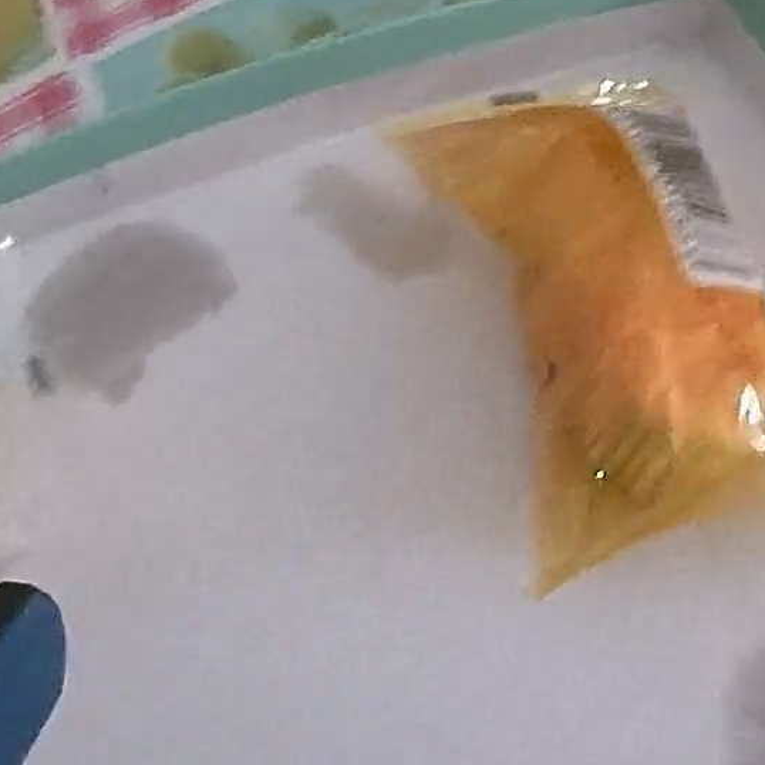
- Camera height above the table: 17.8 centimeters
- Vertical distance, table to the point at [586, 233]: 4.1 centimeters
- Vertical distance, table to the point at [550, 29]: 1.8 centimeters
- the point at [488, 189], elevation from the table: 2.7 centimeters
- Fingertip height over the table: 4.5 centimeters
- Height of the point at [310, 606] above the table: 0.0 centimeters
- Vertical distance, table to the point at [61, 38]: 0.0 centimeters
